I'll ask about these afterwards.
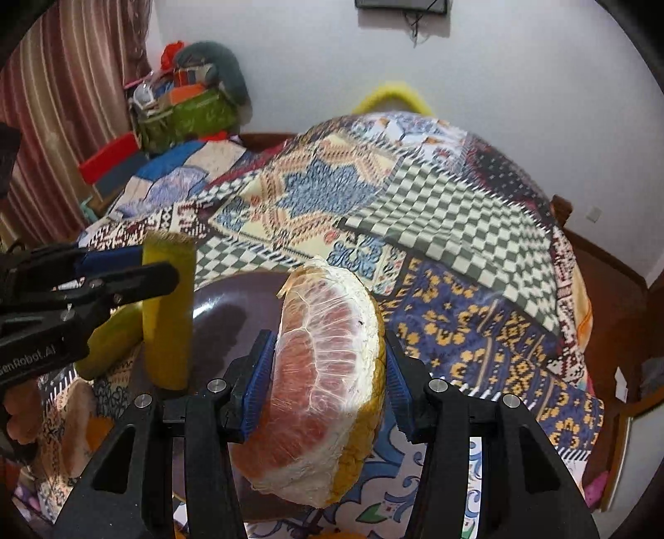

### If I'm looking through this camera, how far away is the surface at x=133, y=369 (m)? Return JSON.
{"result_m": 0.154}

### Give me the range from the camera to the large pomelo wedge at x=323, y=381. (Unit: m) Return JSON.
{"result_m": 0.089}

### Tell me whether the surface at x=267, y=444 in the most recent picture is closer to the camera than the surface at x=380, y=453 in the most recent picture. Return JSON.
{"result": true}

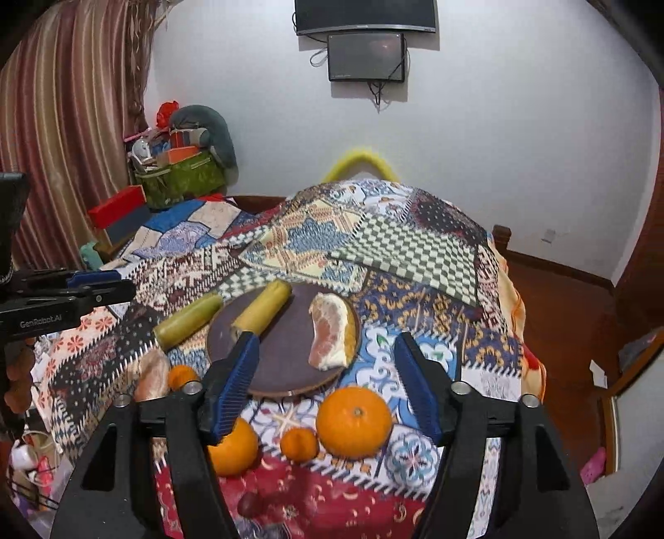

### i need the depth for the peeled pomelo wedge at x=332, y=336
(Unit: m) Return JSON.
{"result_m": 0.281}

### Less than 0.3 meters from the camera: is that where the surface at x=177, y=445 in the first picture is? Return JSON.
{"result": true}

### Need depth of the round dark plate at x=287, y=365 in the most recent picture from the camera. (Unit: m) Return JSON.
{"result_m": 0.277}

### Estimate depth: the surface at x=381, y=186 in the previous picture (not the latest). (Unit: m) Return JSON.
{"result_m": 0.335}

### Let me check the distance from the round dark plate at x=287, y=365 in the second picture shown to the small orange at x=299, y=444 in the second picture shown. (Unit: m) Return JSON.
{"result_m": 0.106}

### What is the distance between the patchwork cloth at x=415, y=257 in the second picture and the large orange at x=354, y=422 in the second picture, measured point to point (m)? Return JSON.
{"result_m": 0.351}

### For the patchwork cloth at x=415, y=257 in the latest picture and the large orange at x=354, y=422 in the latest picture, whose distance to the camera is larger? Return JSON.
{"result": "patchwork cloth"}

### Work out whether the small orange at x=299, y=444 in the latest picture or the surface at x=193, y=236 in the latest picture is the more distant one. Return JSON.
{"result": "surface at x=193, y=236 in the latest picture"}

